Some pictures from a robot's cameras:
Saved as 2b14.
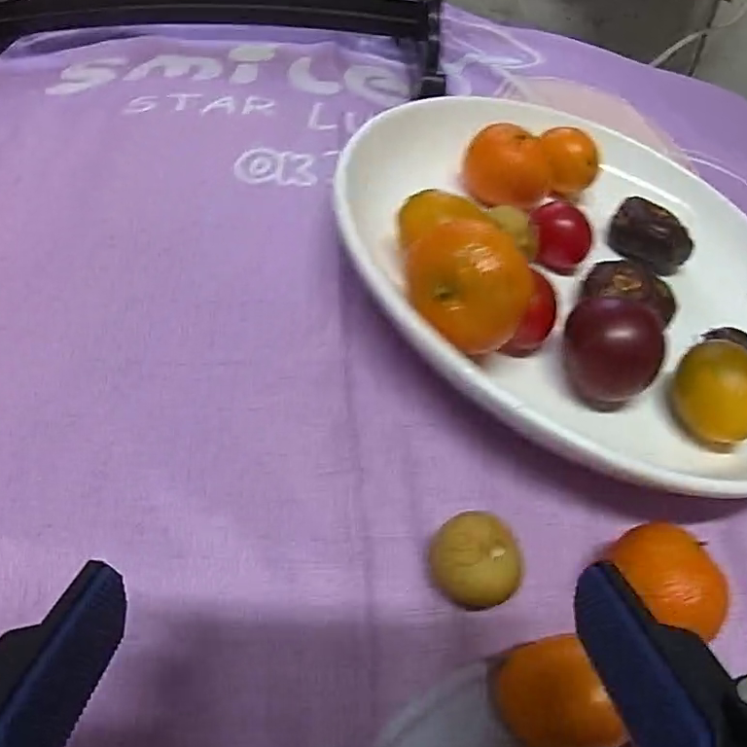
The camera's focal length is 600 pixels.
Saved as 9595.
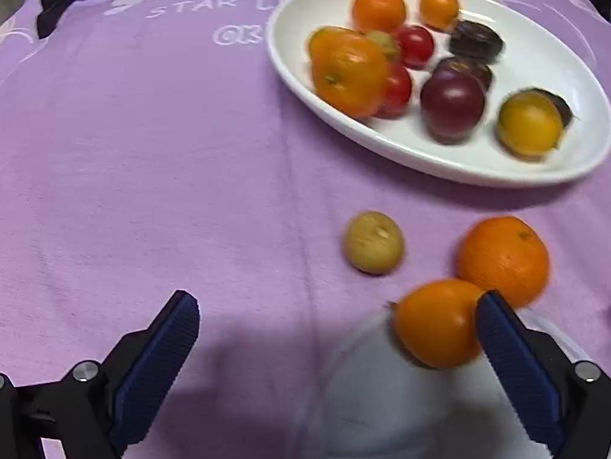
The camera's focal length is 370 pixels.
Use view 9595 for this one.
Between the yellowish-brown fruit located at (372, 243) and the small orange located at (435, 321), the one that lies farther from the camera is the yellowish-brown fruit.
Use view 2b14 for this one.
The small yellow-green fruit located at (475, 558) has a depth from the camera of 6.0 inches.
